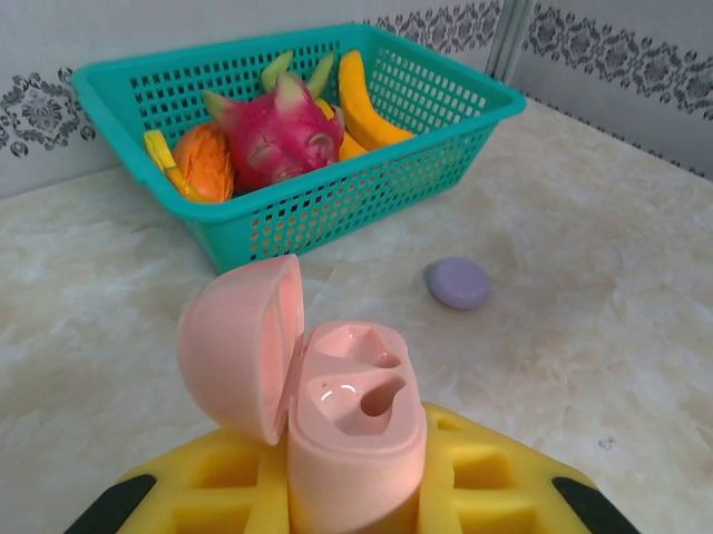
### Estimate depth: point (416, 79).
504 mm.

### distance from camera to point (277, 121)?
366 mm.

### Which is farther away in this picture, point (95, 467) or point (55, 105)?
Point (55, 105).

### Depth estimate for point (525, 315), please.
362 mm.

### Would you say point (57, 118) or point (330, 31) is farther from the camera?
Point (330, 31).

